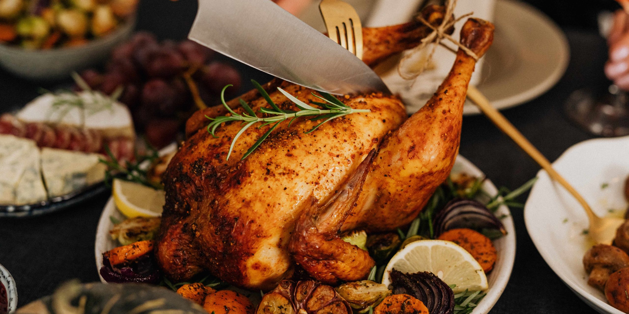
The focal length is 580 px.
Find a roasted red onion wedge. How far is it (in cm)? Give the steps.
Position in the image: (466, 217)
Endpoints: (435, 216), (499, 220)
Span in pixels = √((499 − 435)² + (220 − 216)²) = 64 px
Real span ≈ 4.6 cm
Depth = focal length × real span ÷ span in pixels = 580 × 4.6 ÷ 64 = 41.7 cm
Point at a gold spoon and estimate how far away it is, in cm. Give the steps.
Position in the image: (595, 222)
Endpoints: (468, 86), (613, 239)
Span in pixels = √((613 − 468)² + (239 − 86)²) = 211 px
Real span ≈ 15.7 cm
Depth = focal length × real span ÷ span in pixels = 580 × 15.7 ÷ 211 = 43.2 cm
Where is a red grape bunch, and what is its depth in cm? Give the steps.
Position in the image: (162, 82)
Endpoints: (81, 76), (239, 83)
Span in pixels = √((239 − 81)² + (83 − 76)²) = 158 px
Real span ≈ 15.3 cm
Depth = focal length × real span ÷ span in pixels = 580 × 15.3 ÷ 158 = 56.2 cm
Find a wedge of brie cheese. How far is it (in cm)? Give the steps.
Position in the image: (82, 115)
Endpoints: (21, 110), (131, 120)
Span in pixels = √((131 − 21)² + (120 − 110)²) = 110 px
Real span ≈ 10.2 cm
Depth = focal length × real span ÷ span in pixels = 580 × 10.2 ÷ 110 = 53.8 cm
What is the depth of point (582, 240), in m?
0.425
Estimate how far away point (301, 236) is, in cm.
33.8
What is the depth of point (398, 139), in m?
0.368
